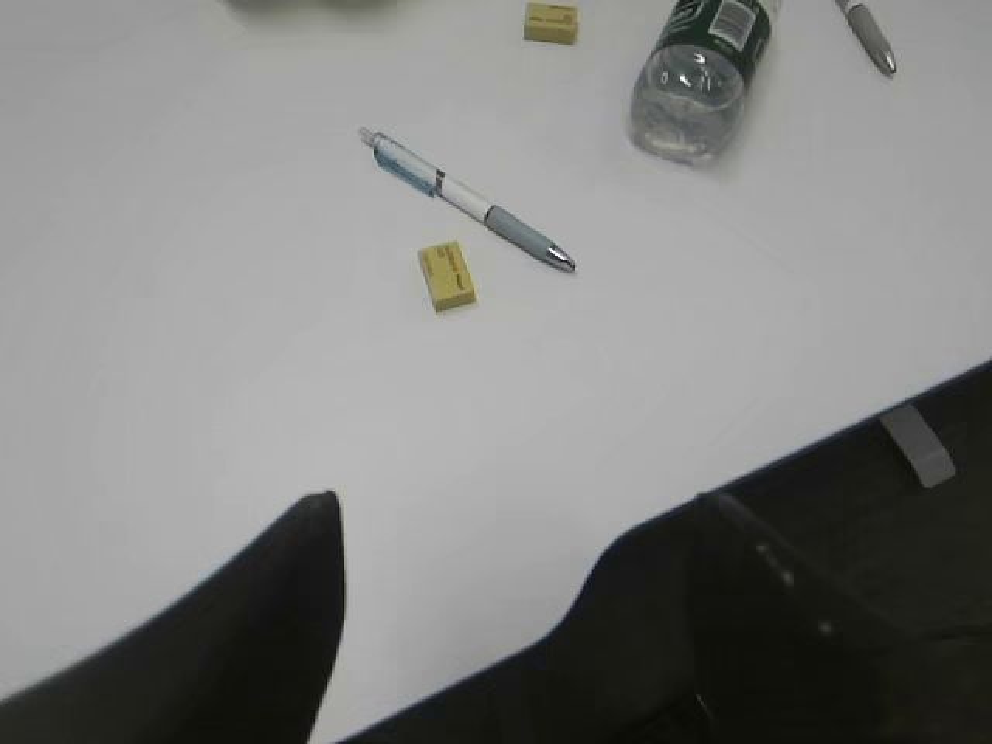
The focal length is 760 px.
Operator: If this photo were flipped left-to-right, on which side would the bottle at (690, 92) appear, left or right?
Robot: left
Operator: Which side border of the image, right or left, has more space between it and the bottle at (690, 92)?
Robot: left
